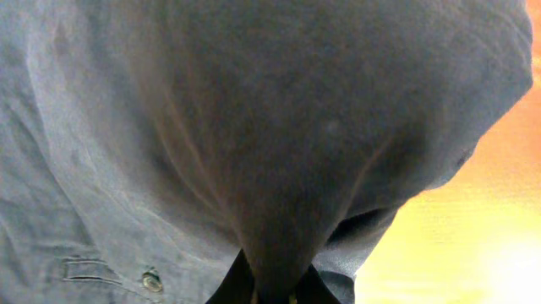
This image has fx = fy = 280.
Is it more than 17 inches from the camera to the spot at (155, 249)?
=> nope
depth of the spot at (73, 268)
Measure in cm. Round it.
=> 23 centimetres
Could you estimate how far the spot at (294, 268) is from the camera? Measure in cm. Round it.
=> 7 centimetres
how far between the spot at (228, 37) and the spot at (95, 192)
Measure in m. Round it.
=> 0.15 metres
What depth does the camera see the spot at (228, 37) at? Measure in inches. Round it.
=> 7 inches
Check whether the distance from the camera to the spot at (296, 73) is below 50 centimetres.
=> yep
